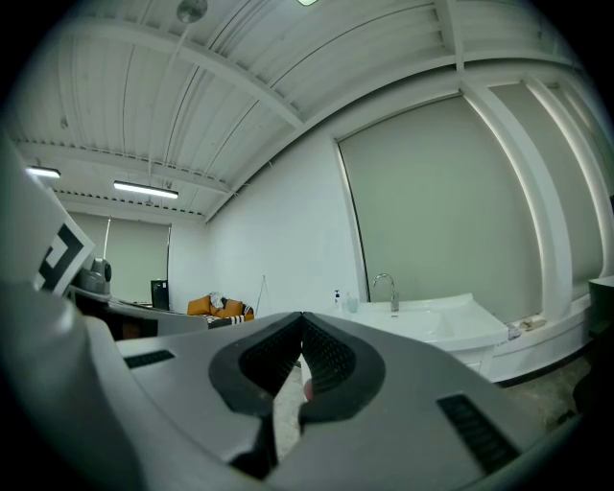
[INFO] pixel of the vanity: x=432, y=322
[INFO] range to pixel x=303, y=186: 1.51 m
[INFO] distance between pixel x=421, y=228 and pixel x=304, y=211: 1.07 m
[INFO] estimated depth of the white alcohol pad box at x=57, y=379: not in view
